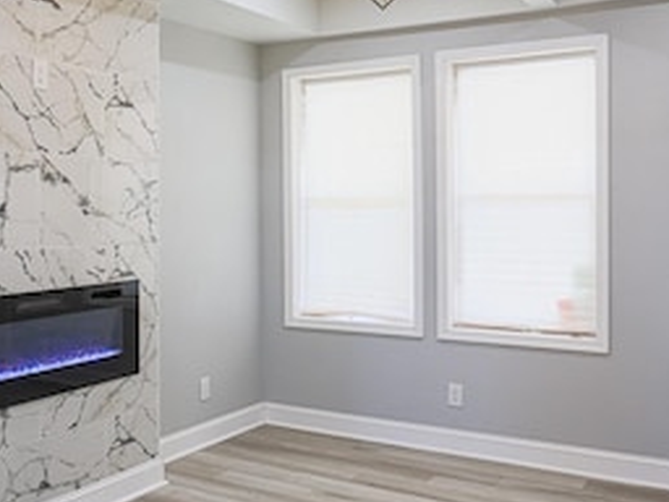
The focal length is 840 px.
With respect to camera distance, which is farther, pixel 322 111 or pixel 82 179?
pixel 322 111

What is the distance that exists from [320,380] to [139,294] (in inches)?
65.9

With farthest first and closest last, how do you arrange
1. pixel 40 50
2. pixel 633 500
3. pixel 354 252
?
pixel 354 252 → pixel 633 500 → pixel 40 50

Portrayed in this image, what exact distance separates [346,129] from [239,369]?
1.67 meters

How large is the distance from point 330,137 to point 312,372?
1.51 m

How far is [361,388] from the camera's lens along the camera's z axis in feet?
17.4

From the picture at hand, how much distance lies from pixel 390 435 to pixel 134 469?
174 cm

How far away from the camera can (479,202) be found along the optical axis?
5049 mm

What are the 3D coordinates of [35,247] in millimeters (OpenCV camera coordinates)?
(-1312, -17, 3503)

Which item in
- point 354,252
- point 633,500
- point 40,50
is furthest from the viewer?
point 354,252

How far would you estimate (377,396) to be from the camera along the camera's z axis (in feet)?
17.3

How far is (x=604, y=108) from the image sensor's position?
185 inches

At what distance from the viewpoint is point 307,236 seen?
5530 mm

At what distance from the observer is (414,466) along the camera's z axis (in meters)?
4.79

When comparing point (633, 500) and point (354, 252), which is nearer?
point (633, 500)

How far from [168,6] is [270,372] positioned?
248cm

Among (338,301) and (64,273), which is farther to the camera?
(338,301)

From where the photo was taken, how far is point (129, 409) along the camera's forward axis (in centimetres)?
407

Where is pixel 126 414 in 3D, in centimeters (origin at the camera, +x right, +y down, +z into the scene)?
(-104, 81, 405)

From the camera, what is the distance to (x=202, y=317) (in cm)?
500

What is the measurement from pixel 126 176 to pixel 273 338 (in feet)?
6.22

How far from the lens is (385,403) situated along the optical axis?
525cm

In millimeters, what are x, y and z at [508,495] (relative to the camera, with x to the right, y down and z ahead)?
(832, 1216, 4391)
